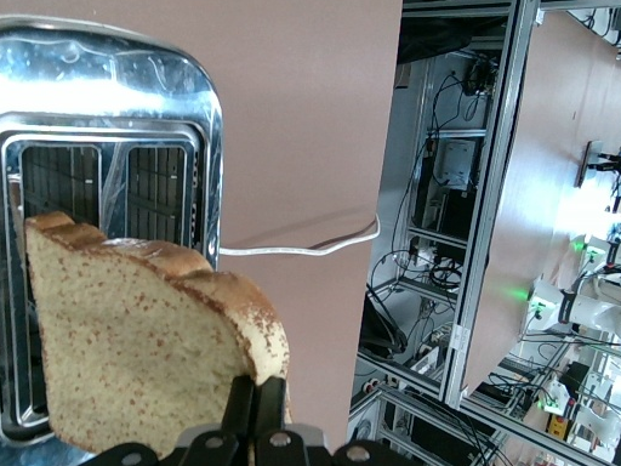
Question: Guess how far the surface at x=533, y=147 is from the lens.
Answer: 1.472 metres.

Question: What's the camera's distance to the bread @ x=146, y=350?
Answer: 0.181 metres.

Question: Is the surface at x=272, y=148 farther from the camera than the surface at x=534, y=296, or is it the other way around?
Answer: The surface at x=534, y=296.

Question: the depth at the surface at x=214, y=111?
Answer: 0.273 metres.

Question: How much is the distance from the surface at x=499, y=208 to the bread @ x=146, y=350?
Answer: 1.313 metres.

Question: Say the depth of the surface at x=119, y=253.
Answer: 0.176 metres.

